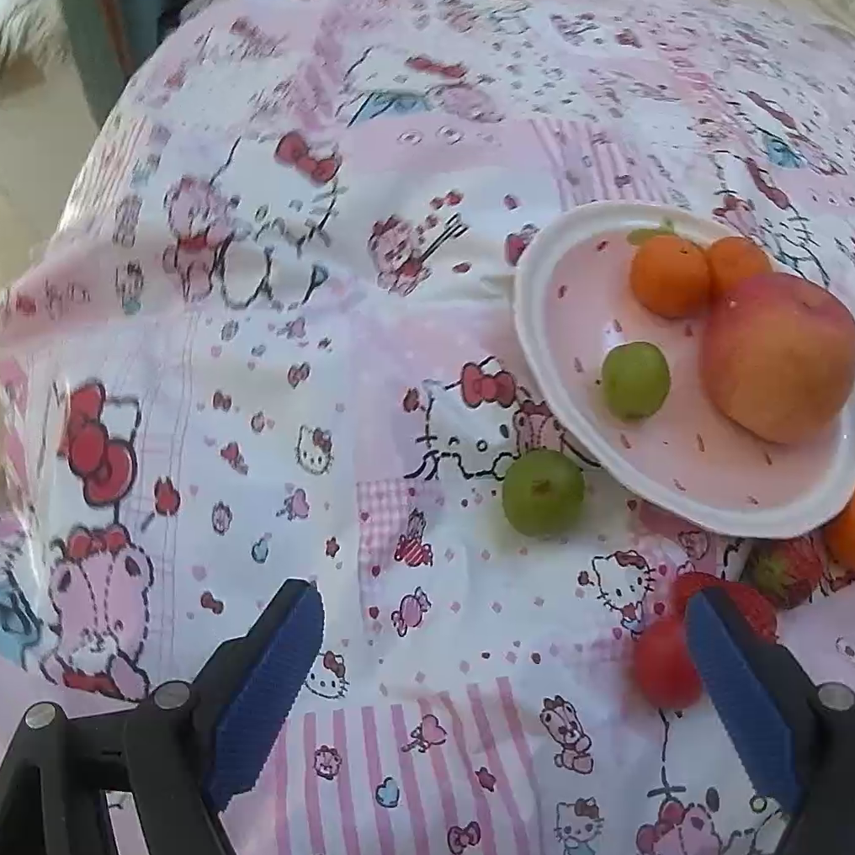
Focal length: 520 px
Which way does the green fruit @ <543, 485> slide in the picture if it's pulled toward the apple @ <782, 348>, right or left? Answer in JSON. -> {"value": "right"}
Does a push to the right in the image carry the apple @ <782, 348> away from or toward the green fruit @ <543, 485>? Answer in JSON. -> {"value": "away from"}
If the photo is cropped starting at the upper edge, would the green fruit @ <543, 485> be removed before the mandarin @ <669, 273>? Answer in JSON. -> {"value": "no"}
If a list named the green fruit @ <543, 485> as the bulky one and the apple @ <782, 348> as the compact one, would the list contain an error? Answer in JSON. -> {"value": "yes"}
